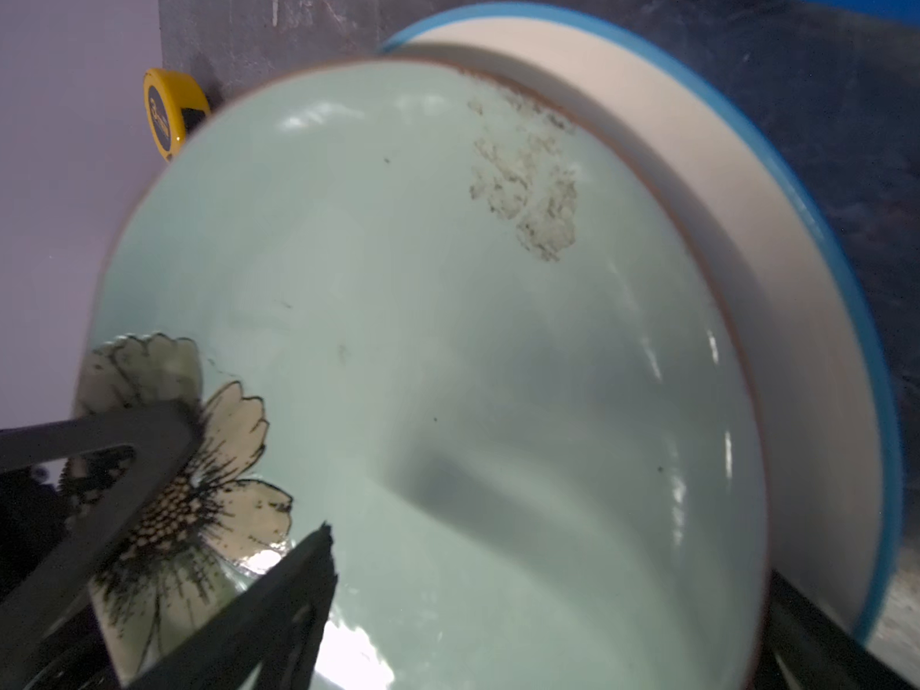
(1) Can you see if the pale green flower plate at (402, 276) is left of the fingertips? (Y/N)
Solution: Y.
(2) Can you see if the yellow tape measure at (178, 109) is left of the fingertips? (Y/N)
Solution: Y.
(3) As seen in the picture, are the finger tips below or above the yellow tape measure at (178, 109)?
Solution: Below.
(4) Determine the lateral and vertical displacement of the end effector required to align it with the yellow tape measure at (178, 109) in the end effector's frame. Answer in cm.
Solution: Left by 20.4 cm, up by 9.3 cm.
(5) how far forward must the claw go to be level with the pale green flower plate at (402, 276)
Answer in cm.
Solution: 3.9 cm.
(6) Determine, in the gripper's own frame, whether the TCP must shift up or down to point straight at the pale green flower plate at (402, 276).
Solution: Up.
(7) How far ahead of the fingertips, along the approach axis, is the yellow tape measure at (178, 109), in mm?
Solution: 209 mm.
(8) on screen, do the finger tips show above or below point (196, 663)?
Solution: Above.
